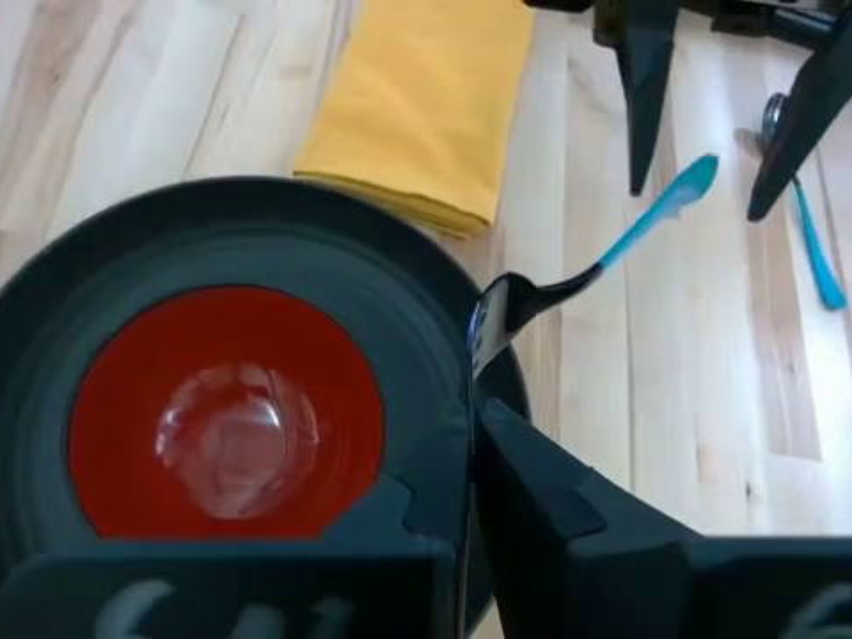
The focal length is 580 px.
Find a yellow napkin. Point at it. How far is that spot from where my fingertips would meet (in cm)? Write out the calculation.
Where the fingertips would meet: at (467, 427), depth ≈ 11.0 cm
Yellow napkin: at (426, 96), depth ≈ 36.0 cm
Ahead = object depth - fingertip depth = 36.0 - 11.0 = 25.0 cm
Right of the fingertips ≈ -0.2 cm
Down from the fingertips ≈ -16.3 cm
Straight-line distance = sqrt(ahead^2 + right^2 + down^2) = sqrt(25.0^2 + (-0.2)^2 + (-16.3)^2) = 29.8 cm
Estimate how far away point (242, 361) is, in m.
0.24
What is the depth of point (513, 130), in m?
0.39
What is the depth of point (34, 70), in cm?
31.8
